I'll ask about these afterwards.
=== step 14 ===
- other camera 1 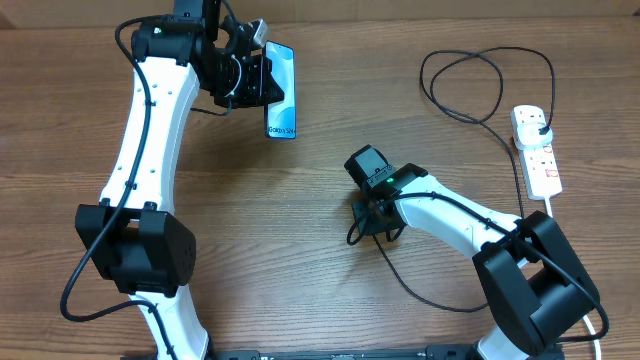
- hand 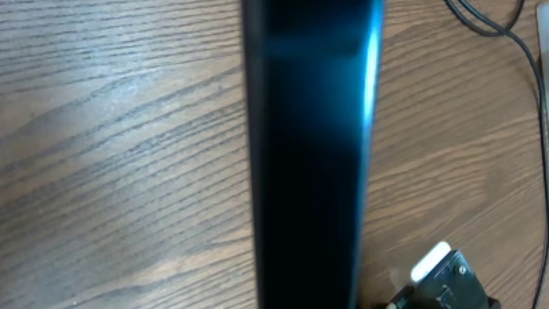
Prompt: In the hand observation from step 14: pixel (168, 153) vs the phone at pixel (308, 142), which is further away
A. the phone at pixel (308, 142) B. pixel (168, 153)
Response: B. pixel (168, 153)

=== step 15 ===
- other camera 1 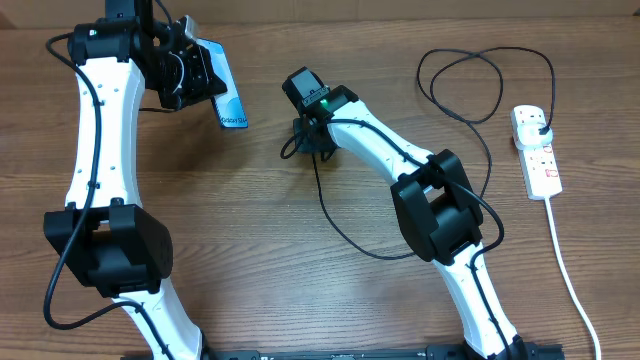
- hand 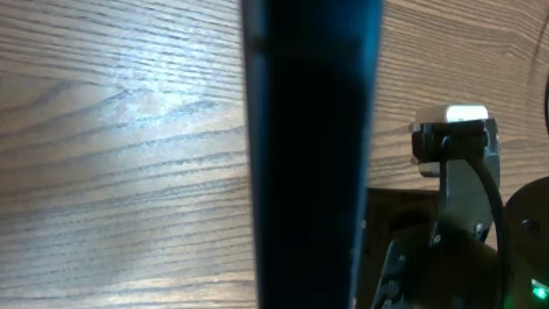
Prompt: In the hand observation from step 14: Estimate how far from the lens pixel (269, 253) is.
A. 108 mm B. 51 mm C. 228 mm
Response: B. 51 mm

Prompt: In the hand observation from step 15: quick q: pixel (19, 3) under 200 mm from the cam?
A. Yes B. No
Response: B. No

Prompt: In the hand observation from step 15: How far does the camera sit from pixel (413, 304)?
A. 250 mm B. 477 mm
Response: A. 250 mm

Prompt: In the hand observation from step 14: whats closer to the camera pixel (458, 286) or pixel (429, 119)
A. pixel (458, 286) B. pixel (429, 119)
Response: A. pixel (458, 286)

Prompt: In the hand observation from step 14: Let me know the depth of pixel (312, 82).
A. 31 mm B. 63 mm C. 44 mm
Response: C. 44 mm

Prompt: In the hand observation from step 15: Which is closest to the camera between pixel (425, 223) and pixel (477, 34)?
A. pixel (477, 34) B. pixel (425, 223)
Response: B. pixel (425, 223)

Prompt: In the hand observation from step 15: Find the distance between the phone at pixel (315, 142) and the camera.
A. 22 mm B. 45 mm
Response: B. 45 mm

